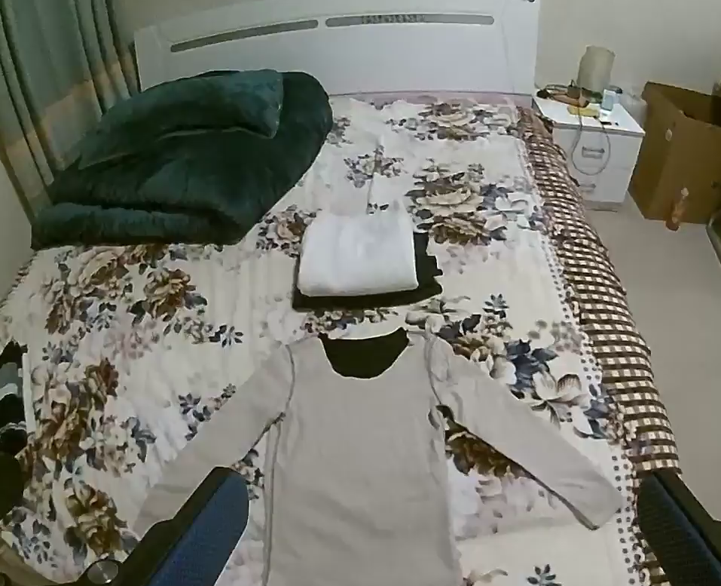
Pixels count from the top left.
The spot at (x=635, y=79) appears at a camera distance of 1.6 metres.
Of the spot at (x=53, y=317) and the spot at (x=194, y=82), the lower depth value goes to the spot at (x=53, y=317).
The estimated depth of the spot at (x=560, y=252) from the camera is 1.0 metres.
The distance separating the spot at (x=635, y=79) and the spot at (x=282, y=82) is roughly 1.5 metres.
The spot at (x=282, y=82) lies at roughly 1.4 metres from the camera.
